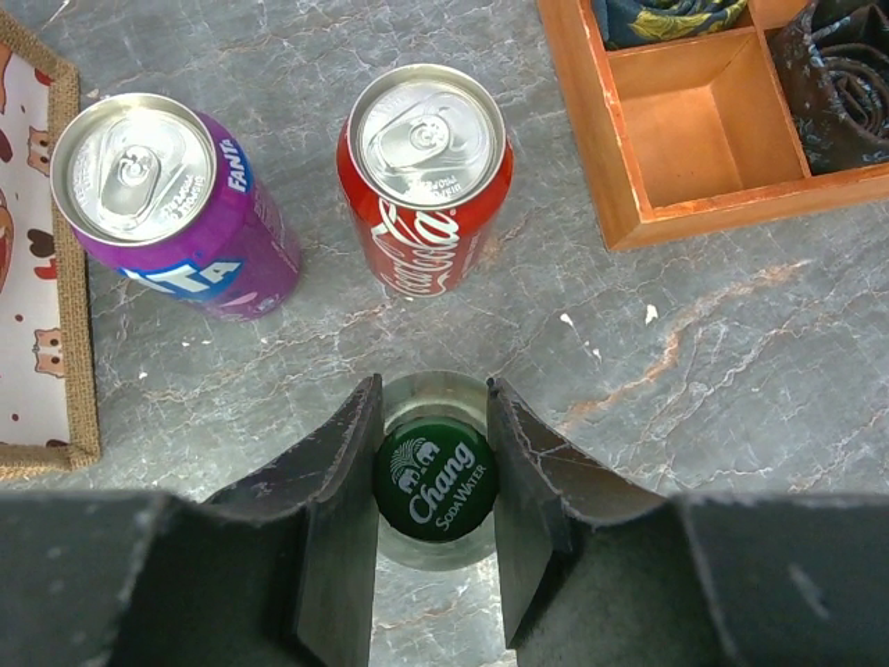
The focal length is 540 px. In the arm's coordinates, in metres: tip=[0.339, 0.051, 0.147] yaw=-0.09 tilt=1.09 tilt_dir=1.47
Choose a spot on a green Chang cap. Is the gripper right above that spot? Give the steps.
Green Chang cap: pixel (432, 481)
Spot straight below the gripper: (437, 396)
Gap right in the image ≈ -0.002 m
Gap up in the image ≈ -0.020 m
Image right, in the arm's axes = (cos(yaw), sin(yaw)) = (cos(-0.09), sin(-0.09)) = (0.996, -0.090)
Image up, in the arm's axes = (-sin(yaw), cos(yaw)) = (0.090, 0.996)
Move = gap right × image right + gap up × image up = -0.002 × (0.996, -0.090) + (-0.020) × (0.090, 0.996) = (-0.004, -0.020) m
Goal = tip + move = (0.339, 0.051) + (-0.004, -0.020) = (0.335, 0.031) m
Length of the move = √((-0.004)² + (-0.020)²) = 0.02040 m
Lined up (within 0.02 m)? 0.02040 ≥ 0.02, so no
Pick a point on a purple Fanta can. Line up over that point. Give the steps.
Purple Fanta can: pixel (165, 207)
Spot straight below the gripper: (437, 396)
Gap right in the image ≈ -0.090 m
Gap up in the image ≈ 0.063 m
Image right, in the arm's axes = (cos(yaw), sin(yaw)) = (cos(-0.09), sin(-0.09)) = (0.996, -0.090)
Image up, in the arm's axes = (-sin(yaw), cos(yaw)) = (0.090, 0.996)
Move = gap right × image right + gap up × image up = -0.090 × (0.996, -0.090) + 0.063 × (0.090, 0.996) = (-0.084, 0.071) m
Goal = tip + move = (0.339, 0.051) + (-0.084, 0.071) = (0.255, 0.122) m
Length of the move = √((-0.084)² + 0.071²) = 0.110 m
Lined up to begin with (within 0.02 m)? 0.110 ≥ 0.02, so no
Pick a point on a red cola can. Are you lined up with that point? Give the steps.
Red cola can: pixel (424, 173)
Spot straight below the gripper: (437, 396)
Gap right in the image ≈ -0.004 m
Gap up in the image ≈ 0.077 m
Image right, in the arm's axes = (cos(yaw), sin(yaw)) = (cos(-0.09), sin(-0.09)) = (0.996, -0.090)
Image up, in the arm's axes = (-sin(yaw), cos(yaw)) = (0.090, 0.996)
Move = gap right × image right + gap up × image up = -0.004 × (0.996, -0.090) + 0.077 × (0.090, 0.996) = (0.003, 0.077) m
Goal = tip + move = (0.339, 0.051) + (0.003, 0.077) = (0.342, 0.128) m
Length of the move = √(0.003² + 0.077²) = 0.077 m
Lined up (within 0.02 m)? 0.077 ≥ 0.02, so no
